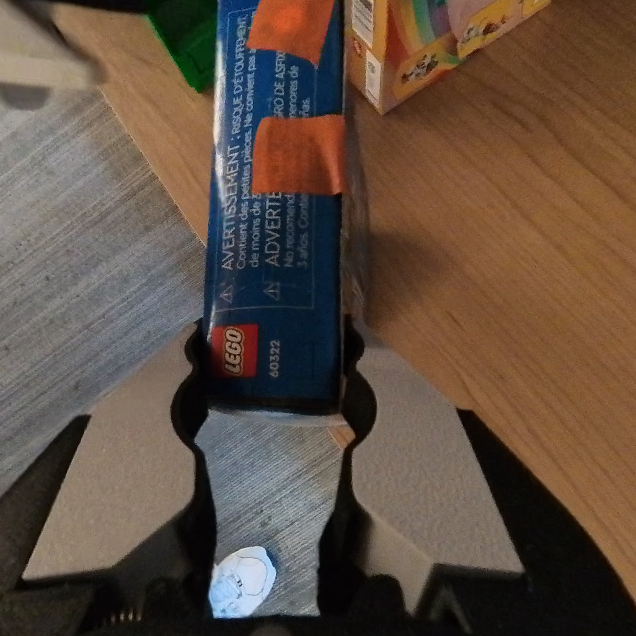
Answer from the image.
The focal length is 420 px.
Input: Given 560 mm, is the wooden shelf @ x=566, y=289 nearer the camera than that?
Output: yes
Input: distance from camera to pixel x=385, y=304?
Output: 28.5 cm
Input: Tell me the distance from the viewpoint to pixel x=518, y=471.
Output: 8.0 cm
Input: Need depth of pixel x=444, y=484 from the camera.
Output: 7.6 cm
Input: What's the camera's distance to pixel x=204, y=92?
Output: 36.4 cm
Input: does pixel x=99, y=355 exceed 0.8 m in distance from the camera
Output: yes
